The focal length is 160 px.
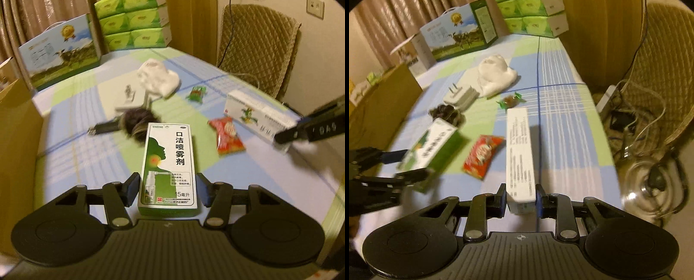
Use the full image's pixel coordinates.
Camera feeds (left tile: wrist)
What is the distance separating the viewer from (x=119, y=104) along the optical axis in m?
0.267

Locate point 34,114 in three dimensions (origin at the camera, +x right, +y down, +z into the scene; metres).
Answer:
(-0.303, -0.050, 0.267)

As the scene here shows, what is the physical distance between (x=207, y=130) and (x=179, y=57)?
0.325 m

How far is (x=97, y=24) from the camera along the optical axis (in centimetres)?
51.8

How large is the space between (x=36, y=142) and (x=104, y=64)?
0.363 meters

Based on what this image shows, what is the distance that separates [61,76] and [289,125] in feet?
2.114

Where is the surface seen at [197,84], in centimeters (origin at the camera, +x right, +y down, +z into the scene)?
(6.6, -11.7, 34.2)

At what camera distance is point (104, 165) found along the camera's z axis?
0.711 ft

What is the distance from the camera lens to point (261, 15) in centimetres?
47.3

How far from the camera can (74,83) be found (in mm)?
428

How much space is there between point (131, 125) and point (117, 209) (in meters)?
0.173

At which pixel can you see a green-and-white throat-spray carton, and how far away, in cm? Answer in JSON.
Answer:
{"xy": [168, 168], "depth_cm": 14.3}

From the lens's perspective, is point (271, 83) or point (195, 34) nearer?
point (271, 83)

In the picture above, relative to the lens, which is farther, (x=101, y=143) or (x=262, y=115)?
(x=101, y=143)

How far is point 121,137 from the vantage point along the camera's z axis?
25.3 centimetres

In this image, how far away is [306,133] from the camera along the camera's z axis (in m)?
0.139

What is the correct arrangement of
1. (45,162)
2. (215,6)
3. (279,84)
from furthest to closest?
(215,6)
(279,84)
(45,162)

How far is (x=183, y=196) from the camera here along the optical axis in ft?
0.414
